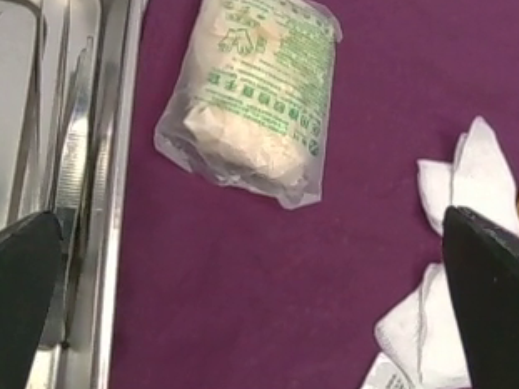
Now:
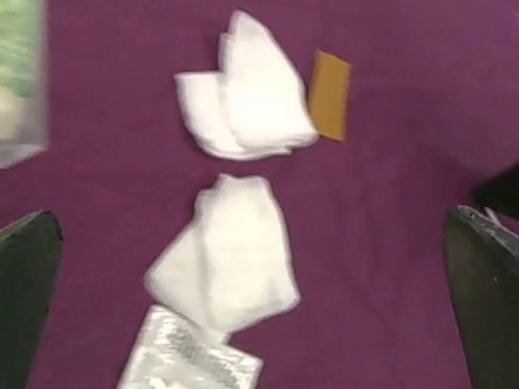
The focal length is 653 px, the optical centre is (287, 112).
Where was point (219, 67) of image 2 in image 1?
[453, 160]
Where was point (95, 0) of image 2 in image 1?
[363, 85]
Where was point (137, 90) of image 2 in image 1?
[386, 166]
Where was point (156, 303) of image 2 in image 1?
[381, 350]
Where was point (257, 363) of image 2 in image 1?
out of view
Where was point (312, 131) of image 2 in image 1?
out of view
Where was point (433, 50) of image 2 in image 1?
out of view
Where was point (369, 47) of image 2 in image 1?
out of view
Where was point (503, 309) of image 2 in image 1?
on the gripper
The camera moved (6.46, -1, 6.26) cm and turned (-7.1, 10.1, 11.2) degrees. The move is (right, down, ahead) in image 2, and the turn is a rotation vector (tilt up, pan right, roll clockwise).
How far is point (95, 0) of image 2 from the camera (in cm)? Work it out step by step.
In image 1: (363, 85)
Lens distortion: small
With the camera's turn undone = (363, 85) rotated by (7.1, -10.1, -11.2) degrees = (234, 1)
Parallax in x = 234 - 95 = 139 px
Pixels from centre = 234 - 287 = -53 px
Depth = (focal length * move right - pixels from centre * move ahead) / parallax = (653 * 6.46 - (-53) * 6.26) / 139 = (4218.38 - (-331.78)) / 139 = 4550.16 / 139 = 32.7 cm
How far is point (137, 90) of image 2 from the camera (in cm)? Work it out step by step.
In image 1: (386, 166)
Lens distortion: small
With the camera's turn undone = (386, 166) rotated by (7.1, -10.1, -11.2) degrees = (271, 76)
Parallax in x = 271 - 137 = 134 px
Pixels from centre = 271 - 287 = -16 px
Depth = (focal length * move right - pixels from centre * move ahead) / parallax = (653 * 6.46 - (-16) * 6.26) / 134 = (4218.38 - (-100.16)) / 134 = 4318.54 / 134 = 32.2 cm
